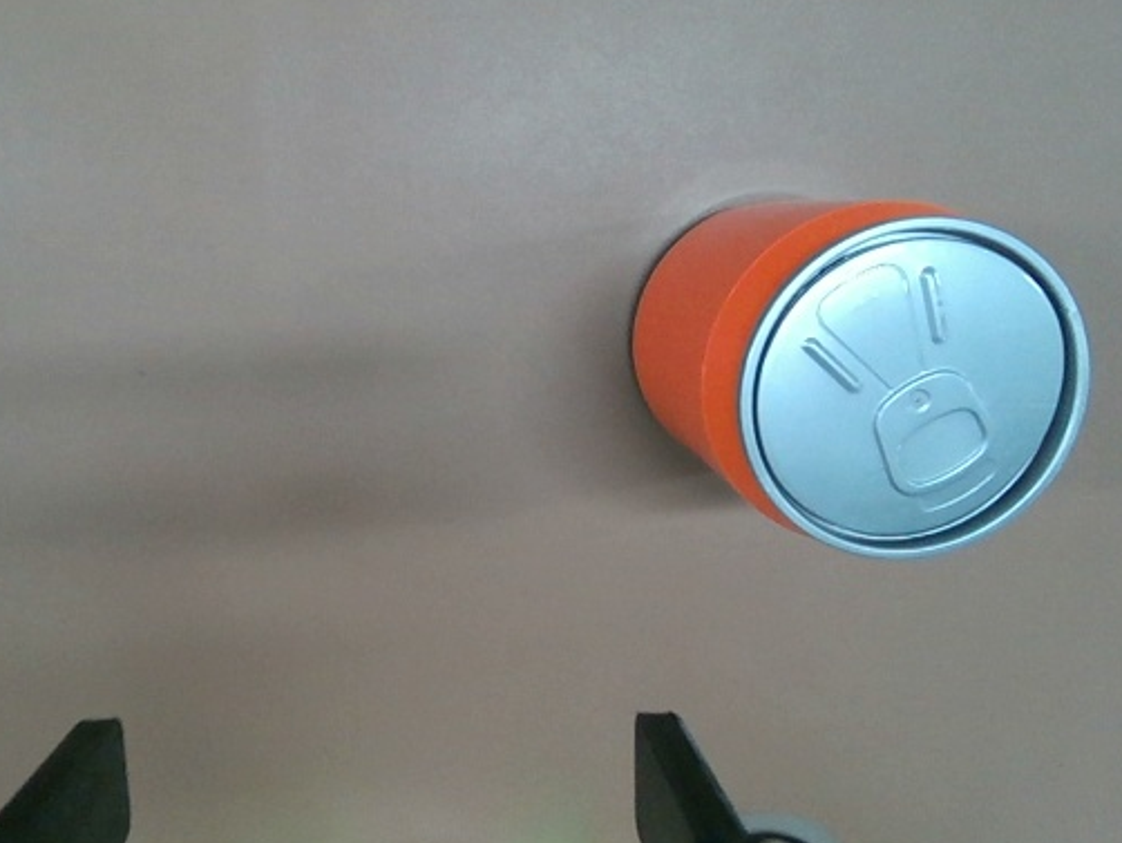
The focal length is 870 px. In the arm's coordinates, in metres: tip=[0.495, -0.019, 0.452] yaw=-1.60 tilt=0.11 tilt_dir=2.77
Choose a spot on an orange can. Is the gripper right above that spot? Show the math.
Orange can: at (872, 363)
Where the gripper would land: (440, 357)
Offset right in the image: about 0.210 m
Offset up in the image: about 0.026 m
Image right, in the arm's axes = (cos(yaw), sin(yaw)) = (cos(-1.60), sin(-1.60)) = (-0.029, -1.000)
Image up, in the arm's axes = (-sin(yaw), cos(yaw)) = (1.000, -0.029)
Move = offset right * image right + offset up * image up = 0.210 * (-0.029, -1.000) + 0.026 * (1.000, -0.029) = (0.020, -0.211) m
Target = tip + move = (0.495, -0.019) + (0.020, -0.211) = (0.515, -0.230) m
Length of the move = sqrt(0.020^2 + (-0.211)^2) = 0.212 m
Lined up (within 0.02 m)? 0.212 >= 0.02, so no
